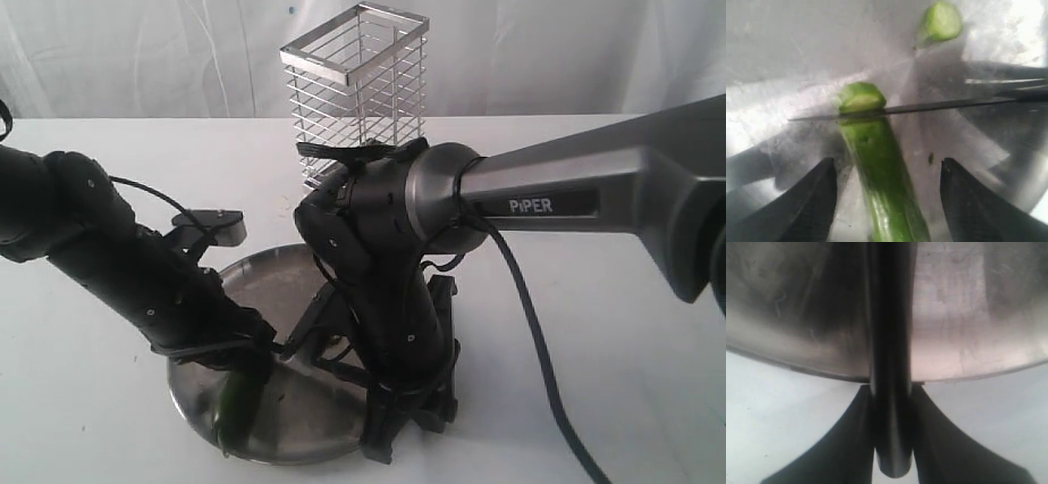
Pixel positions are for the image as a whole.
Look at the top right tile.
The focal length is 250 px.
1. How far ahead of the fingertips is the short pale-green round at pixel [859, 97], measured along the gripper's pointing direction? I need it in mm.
26 mm
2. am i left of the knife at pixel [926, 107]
yes
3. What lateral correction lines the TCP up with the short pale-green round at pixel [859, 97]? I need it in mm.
16 mm to the left
